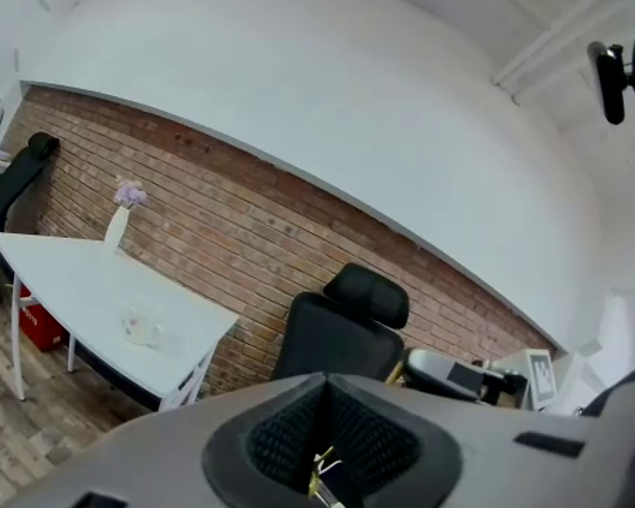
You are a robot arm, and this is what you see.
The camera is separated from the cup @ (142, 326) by 15.7 in.
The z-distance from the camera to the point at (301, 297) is 34.7 in.
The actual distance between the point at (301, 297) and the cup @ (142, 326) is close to 23.3 in.
